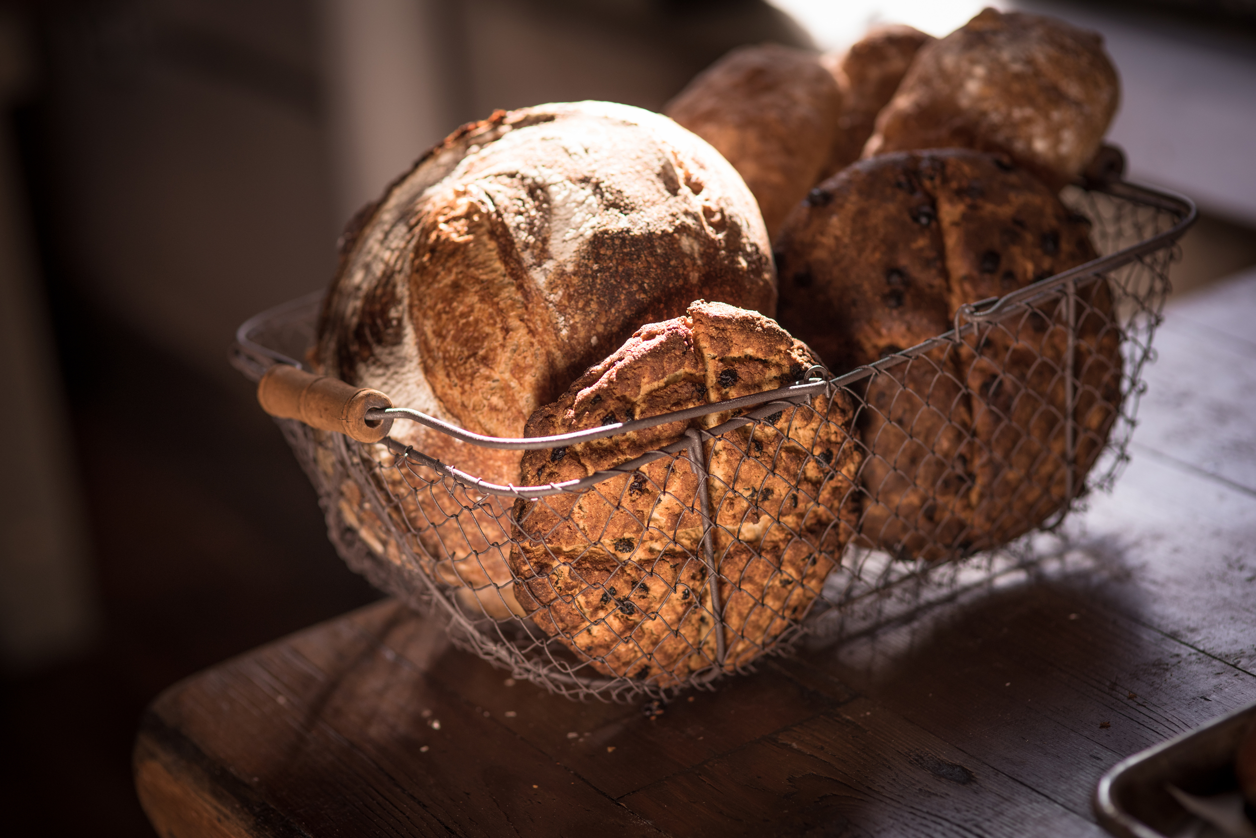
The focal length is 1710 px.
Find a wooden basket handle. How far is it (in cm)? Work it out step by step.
Pixel: (323, 402)
Edges: (257, 382), (391, 424)
Span in the image = √((391 - 257)² + (424 - 382)²) = 140 px
Physical span ≈ 6.6 cm
Distance from the camera = focal length × physical span / span in the image = 1710 × 6.6 / 140 = 80.6 cm
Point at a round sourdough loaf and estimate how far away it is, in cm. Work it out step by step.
Pixel: (526, 290)
Edges: (357, 517), (669, 121)
Span in the image = √((669 - 357)² + (517 - 121)²) = 504 px
Physical span ≈ 24.6 cm
Distance from the camera = focal length × physical span / span in the image = 1710 × 24.6 / 504 = 83.5 cm
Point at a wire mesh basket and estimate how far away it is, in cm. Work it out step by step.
Pixel: (761, 483)
Edges: (362, 573), (1138, 385)
Span in the image = √((1138 - 362)² + (573 - 385)²) = 798 px
Physical span ≈ 39.7 cm
Distance from the camera = focal length × physical span / span in the image = 1710 × 39.7 / 798 = 85.1 cm
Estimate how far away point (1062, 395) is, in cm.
90.0
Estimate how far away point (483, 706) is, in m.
0.87
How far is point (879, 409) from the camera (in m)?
0.86
